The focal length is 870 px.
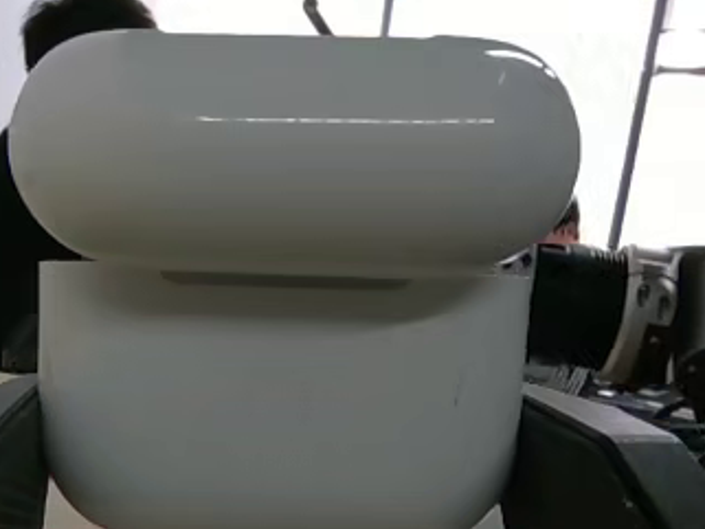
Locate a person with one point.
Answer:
(29, 238)

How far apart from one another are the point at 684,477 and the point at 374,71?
0.140ft

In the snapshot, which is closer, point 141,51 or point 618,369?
point 141,51

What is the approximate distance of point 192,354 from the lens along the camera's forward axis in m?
0.086

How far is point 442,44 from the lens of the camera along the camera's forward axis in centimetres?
8.1

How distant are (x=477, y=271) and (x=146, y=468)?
38mm

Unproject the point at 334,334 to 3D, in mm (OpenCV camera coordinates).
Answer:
(-2, 7, 87)

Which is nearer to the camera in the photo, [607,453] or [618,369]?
[607,453]

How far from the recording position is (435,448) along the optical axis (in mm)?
88

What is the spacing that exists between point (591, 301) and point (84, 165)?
1.074ft

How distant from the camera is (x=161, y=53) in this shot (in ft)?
0.252

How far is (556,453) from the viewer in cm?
8.8

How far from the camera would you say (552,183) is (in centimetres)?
7.9

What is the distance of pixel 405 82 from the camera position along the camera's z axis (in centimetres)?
7.8

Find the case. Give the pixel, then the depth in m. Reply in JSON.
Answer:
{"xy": [293, 394], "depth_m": 0.087}

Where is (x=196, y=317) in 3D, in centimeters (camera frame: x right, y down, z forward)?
(-1.5, 0.5, 8.5)

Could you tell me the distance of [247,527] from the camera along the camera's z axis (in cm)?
8.8
